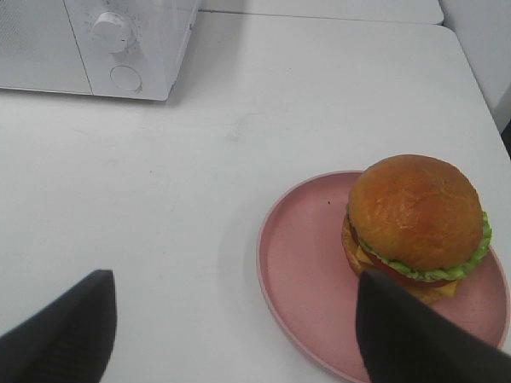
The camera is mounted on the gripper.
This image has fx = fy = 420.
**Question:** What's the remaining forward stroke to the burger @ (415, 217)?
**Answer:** Close to 6.8 inches.

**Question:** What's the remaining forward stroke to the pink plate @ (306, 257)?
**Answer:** Close to 9.3 inches.

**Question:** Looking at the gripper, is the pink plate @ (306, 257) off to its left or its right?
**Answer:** The answer is right.

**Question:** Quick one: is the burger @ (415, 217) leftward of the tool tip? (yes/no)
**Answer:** No.

